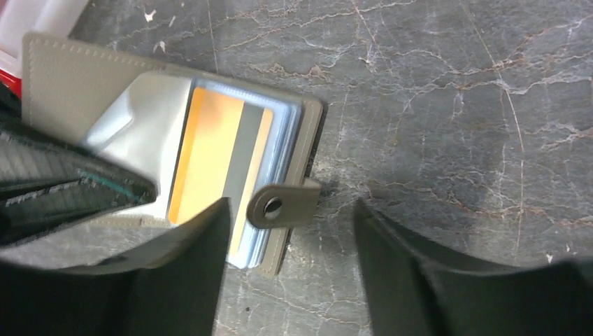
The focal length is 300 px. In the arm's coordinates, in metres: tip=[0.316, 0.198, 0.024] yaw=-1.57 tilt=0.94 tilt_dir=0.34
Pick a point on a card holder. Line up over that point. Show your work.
Card holder: at (79, 73)
Going straight down, the gripper lands at: (291, 202)
Offset right in the image ≈ -0.095 m
Offset up in the image ≈ 0.064 m
Image right, in the arm's axes = (cos(yaw), sin(yaw)) = (cos(-1.57), sin(-1.57)) = (0.001, -1.000)
Image up, in the arm's axes = (-sin(yaw), cos(yaw)) = (1.000, 0.001)
Move = offset right × image right + offset up × image up = -0.095 × (0.001, -1.000) + 0.064 × (1.000, 0.001) = (0.064, 0.095) m
New position = tip + move = (0.316, 0.198) + (0.064, 0.095) = (0.380, 0.293) m
Length of the move = √(0.064² + 0.095²) = 0.115 m
Lined up to begin with (within 0.02 m)? 0.115 ≥ 0.02, so no
